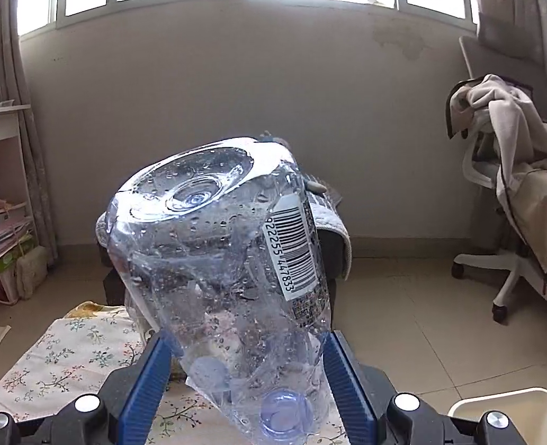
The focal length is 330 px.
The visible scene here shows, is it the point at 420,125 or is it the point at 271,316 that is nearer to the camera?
the point at 271,316

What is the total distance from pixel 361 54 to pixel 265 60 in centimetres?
36.6

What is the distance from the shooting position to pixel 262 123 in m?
1.168

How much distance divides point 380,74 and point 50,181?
141.3cm

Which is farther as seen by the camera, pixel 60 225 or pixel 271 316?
pixel 60 225

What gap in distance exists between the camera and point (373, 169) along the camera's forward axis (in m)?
1.250

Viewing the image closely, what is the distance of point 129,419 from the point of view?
0.214 ft

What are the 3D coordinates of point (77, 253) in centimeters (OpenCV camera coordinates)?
(-85.9, 11.9, 124.6)

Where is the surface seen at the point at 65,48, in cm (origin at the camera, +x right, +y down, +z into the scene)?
(-81.0, -73.9, 98.7)

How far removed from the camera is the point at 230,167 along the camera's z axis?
0.263ft

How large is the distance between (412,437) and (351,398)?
0.025 metres

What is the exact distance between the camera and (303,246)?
82 millimetres

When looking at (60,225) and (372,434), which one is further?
(60,225)

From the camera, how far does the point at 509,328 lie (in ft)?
2.800

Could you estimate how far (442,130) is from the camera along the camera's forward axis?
47.53 inches

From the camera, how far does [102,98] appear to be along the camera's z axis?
3.540 feet

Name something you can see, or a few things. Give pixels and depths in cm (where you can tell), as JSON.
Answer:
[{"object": "chair", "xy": [510, 262], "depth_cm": 104.1}, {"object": "bin", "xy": [519, 417]}]

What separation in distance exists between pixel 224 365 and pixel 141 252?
1.82 inches
